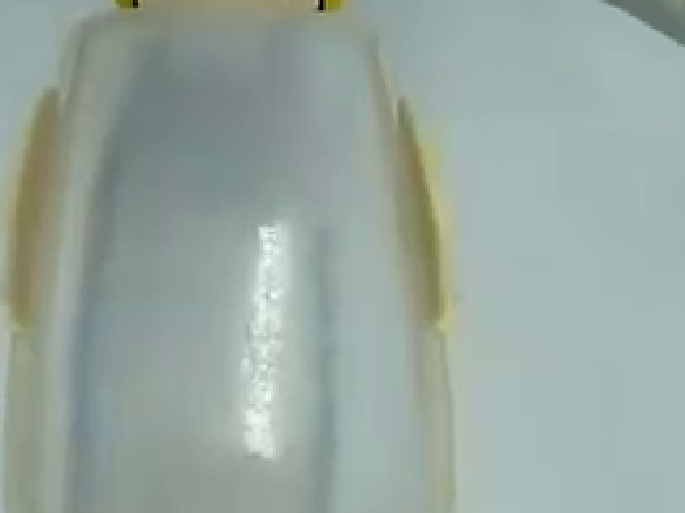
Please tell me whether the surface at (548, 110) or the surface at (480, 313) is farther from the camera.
the surface at (548, 110)
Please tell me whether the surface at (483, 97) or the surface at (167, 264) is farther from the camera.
the surface at (483, 97)
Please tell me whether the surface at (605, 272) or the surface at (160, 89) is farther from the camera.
the surface at (605, 272)
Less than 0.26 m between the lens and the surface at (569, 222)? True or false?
false
